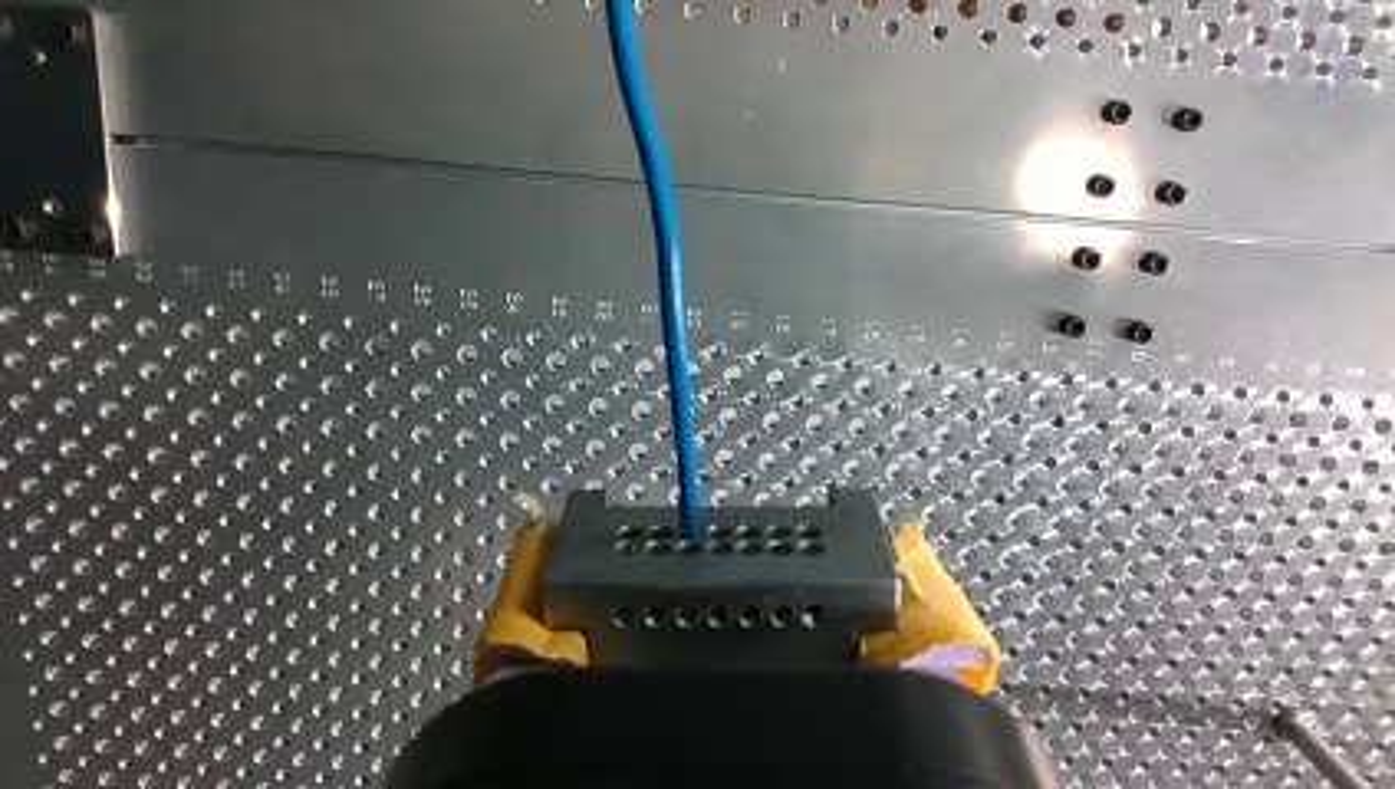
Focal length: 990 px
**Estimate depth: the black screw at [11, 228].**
~16 inches

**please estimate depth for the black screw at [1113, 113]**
~16 inches

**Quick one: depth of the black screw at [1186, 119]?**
~16 inches

